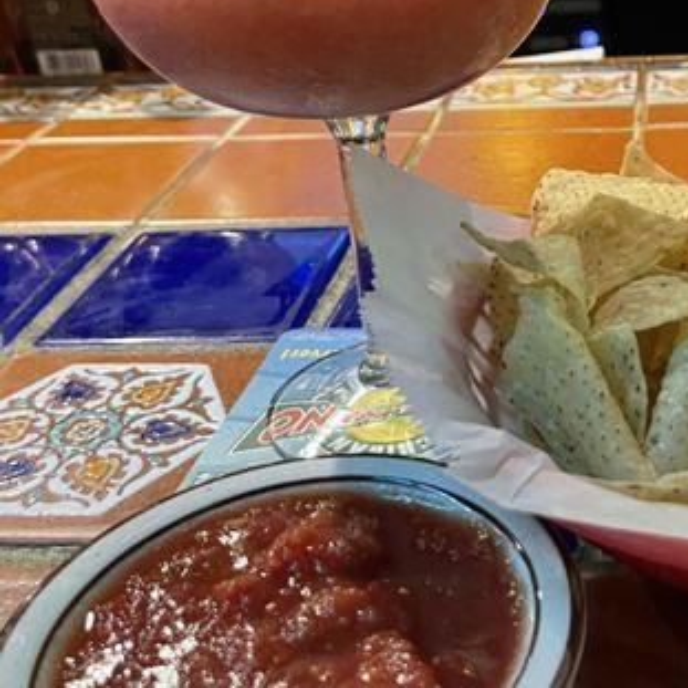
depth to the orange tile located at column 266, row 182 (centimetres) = 64.8
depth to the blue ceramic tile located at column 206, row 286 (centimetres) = 57.2
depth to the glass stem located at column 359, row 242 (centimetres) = 51.9
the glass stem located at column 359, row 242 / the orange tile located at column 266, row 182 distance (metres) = 0.139
